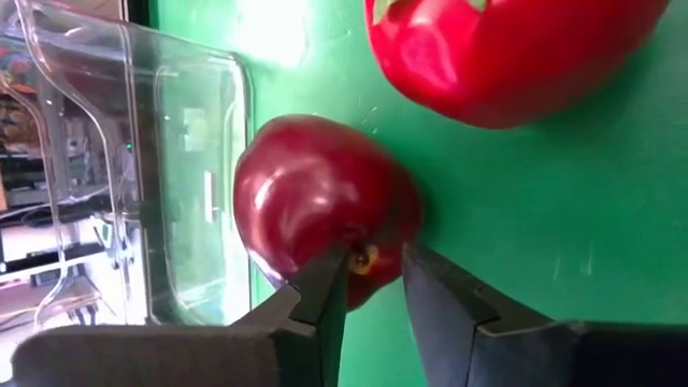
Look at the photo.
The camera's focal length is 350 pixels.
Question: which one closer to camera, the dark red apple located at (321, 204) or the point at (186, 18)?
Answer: The dark red apple located at (321, 204).

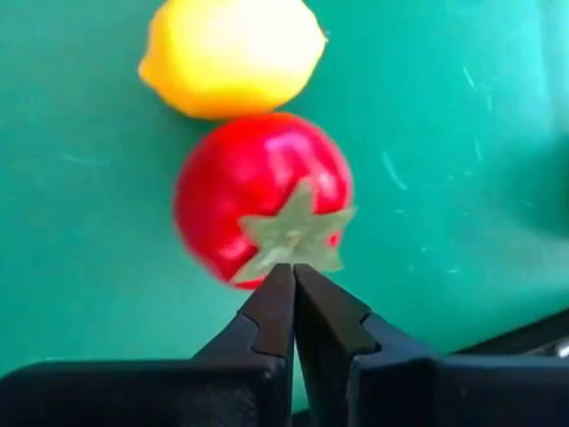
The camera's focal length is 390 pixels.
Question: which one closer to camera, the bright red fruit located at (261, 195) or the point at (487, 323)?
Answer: The bright red fruit located at (261, 195).

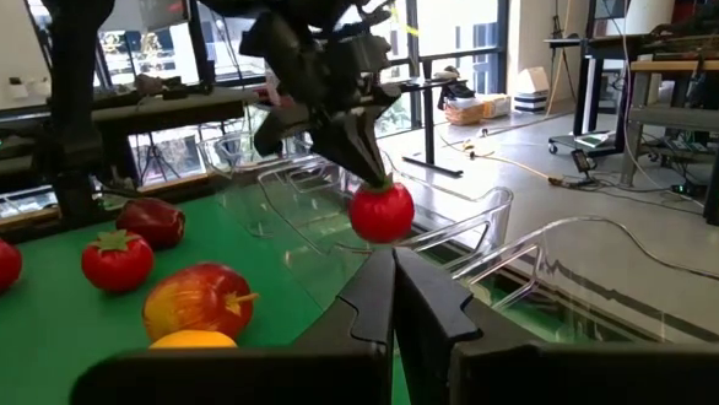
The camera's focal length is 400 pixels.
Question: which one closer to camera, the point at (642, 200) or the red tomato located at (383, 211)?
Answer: The red tomato located at (383, 211).

